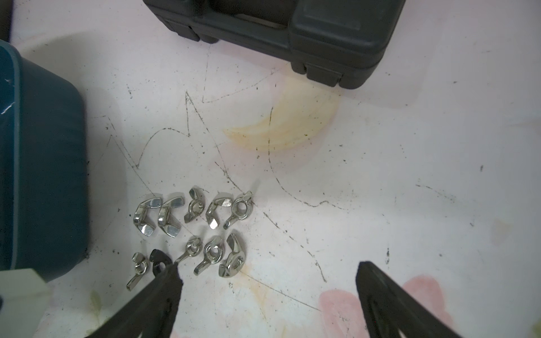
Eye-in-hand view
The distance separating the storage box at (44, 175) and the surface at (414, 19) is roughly 38.3 centimetres.
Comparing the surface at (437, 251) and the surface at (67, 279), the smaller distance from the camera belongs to the surface at (437, 251).
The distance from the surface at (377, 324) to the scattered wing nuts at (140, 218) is 21.4 centimetres.
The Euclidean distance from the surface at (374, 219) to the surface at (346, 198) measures 2.9 centimetres.
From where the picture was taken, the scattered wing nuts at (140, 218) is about 19.7 centimetres away.
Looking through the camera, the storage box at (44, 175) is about 18.2 centimetres away.
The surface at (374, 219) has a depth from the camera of 17.1 centimetres.
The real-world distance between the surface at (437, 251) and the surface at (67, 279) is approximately 38.8 centimetres.
